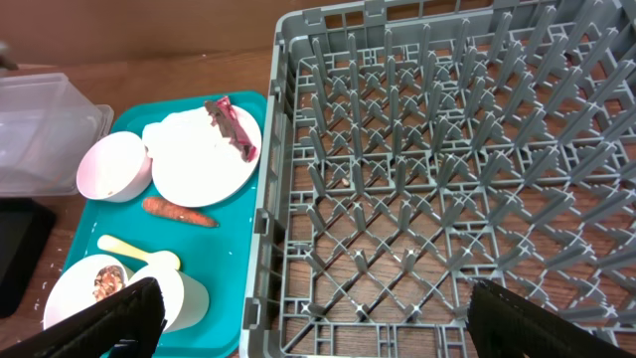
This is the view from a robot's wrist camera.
Question: Checking: how far is point column 247, row 167 from my camera right now in millimetres? Roughly is fine.
Answer: Approximately 501 mm.

Question: Checking: how far is point column 216, row 56 from my camera right now in millimetres? Roughly is fine.
Answer: Approximately 643 mm.

Question: Checking: how far is point column 140, row 289 from my camera right now in millimetres? Roughly is fine.
Answer: Approximately 84 mm.

Question: Checking: how far is point column 154, row 140 from my camera right now in millimetres? Roughly is fine.
Answer: Approximately 534 mm.

Question: Checking: how far is point column 109, row 160 from my camera right now in millimetres? Roughly is fine.
Answer: Approximately 535 mm.

